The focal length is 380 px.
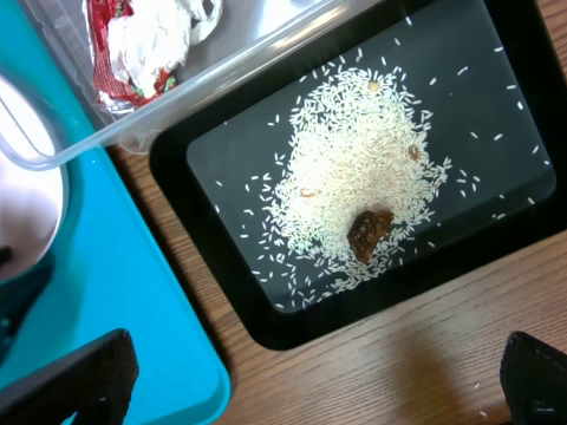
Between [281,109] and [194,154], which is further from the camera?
[194,154]

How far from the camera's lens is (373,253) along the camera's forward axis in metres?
0.31

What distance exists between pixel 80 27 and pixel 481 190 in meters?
0.33

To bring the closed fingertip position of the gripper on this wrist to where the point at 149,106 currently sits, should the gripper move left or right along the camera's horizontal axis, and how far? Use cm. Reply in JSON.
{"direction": "left", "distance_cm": 7.7}

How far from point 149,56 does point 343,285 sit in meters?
0.23

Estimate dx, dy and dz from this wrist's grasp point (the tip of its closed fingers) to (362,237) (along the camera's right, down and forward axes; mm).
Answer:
(51, -16, 186)

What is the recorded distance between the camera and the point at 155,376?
37.1 cm

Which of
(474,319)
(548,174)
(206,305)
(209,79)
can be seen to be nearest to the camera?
(209,79)

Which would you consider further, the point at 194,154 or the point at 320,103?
the point at 194,154

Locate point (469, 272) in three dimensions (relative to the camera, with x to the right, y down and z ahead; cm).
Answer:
(13.6, 4.3, 26.8)

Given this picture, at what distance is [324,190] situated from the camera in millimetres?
298

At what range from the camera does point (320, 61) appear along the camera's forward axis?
0.907ft

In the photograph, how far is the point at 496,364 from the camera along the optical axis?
0.31 m

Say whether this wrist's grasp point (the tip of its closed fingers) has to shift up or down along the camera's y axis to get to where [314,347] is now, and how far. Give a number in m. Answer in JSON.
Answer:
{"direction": "down", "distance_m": 0.085}

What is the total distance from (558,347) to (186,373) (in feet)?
1.07

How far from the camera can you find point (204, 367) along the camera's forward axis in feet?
1.18

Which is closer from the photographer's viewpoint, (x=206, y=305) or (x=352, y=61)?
(x=352, y=61)

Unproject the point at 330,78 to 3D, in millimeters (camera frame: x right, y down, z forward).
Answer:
(35, -99, 280)

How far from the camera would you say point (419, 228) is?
0.29m

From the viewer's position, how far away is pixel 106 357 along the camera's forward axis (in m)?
0.09

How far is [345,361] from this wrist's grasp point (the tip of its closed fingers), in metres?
0.26

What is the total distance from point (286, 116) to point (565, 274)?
25.3 cm

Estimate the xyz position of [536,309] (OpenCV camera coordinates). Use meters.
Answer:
(0.208, 0.080, 0.295)

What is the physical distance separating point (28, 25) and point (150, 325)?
10.16 inches

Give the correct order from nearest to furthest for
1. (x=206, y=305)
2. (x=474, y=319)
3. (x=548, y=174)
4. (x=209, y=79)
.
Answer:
(x=209, y=79), (x=548, y=174), (x=474, y=319), (x=206, y=305)

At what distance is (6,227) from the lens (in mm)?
353

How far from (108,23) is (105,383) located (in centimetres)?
25.9
